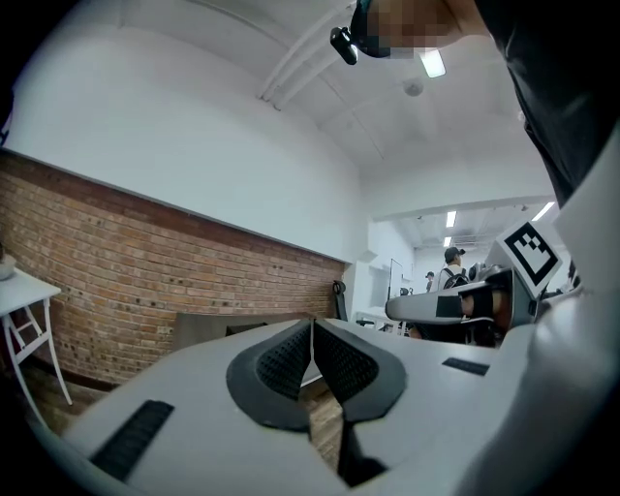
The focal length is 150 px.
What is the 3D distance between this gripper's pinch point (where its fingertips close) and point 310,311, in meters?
1.603

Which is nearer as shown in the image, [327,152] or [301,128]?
[301,128]

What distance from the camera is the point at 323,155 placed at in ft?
5.591

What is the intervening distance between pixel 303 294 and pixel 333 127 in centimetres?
221.2

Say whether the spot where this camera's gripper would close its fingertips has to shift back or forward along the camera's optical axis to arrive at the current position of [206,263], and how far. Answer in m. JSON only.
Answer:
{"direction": "forward", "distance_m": 0.796}

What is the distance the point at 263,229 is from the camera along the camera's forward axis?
3.617 ft

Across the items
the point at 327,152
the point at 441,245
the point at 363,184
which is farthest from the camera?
the point at 441,245

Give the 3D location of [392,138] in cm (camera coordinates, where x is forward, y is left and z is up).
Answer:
(173.8, -124.3, 164.7)

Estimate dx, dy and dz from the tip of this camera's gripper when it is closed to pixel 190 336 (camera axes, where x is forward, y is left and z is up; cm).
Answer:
(41.2, 59.1, -38.4)

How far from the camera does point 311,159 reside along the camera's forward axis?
1.538 meters

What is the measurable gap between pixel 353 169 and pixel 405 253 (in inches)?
137.58

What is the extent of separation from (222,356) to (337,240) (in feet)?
5.752

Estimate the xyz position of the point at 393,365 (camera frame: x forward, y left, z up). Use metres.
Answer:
(0.049, -0.037, -0.053)

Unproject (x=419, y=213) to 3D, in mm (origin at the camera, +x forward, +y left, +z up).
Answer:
(1659, -1456, 441)

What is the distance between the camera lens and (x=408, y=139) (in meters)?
1.672

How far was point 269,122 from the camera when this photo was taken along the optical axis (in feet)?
3.761

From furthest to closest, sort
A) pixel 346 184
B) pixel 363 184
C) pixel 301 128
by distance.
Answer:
pixel 363 184
pixel 346 184
pixel 301 128

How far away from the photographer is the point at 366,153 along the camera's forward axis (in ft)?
6.787

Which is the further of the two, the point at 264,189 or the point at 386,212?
the point at 386,212

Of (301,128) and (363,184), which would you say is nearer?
(301,128)

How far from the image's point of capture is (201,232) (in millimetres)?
887

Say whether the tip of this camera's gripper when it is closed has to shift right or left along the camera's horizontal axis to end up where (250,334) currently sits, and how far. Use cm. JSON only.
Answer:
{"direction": "left", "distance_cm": 4.7}

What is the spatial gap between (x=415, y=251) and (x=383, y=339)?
21.853 ft

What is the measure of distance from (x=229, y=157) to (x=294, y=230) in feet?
2.639

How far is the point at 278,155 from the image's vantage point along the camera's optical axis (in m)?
1.221

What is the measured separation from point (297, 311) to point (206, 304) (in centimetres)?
87.2

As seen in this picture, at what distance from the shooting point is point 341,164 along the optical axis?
200.8cm
